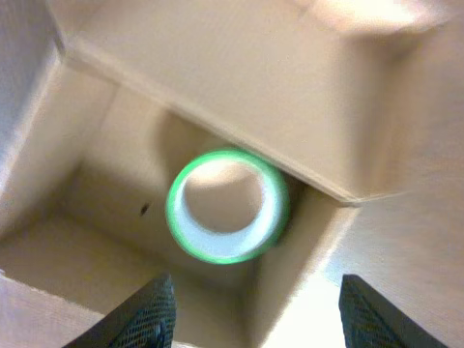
Q1. Please estimate the fingertips' distance from the big tape roll located at x=226, y=207. Give it in mm. Use a full sentence.
A1. The distance from the fingertips to the big tape roll located at x=226, y=207 is 213 millimeters.

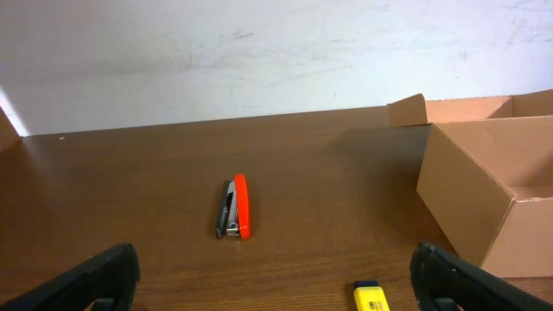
Q2. Please estimate the fingertips' distance from the red stapler located at x=233, y=217. Give it in mm. Use a full sentence.
A2. The distance from the fingertips to the red stapler located at x=233, y=217 is 249 millimeters.

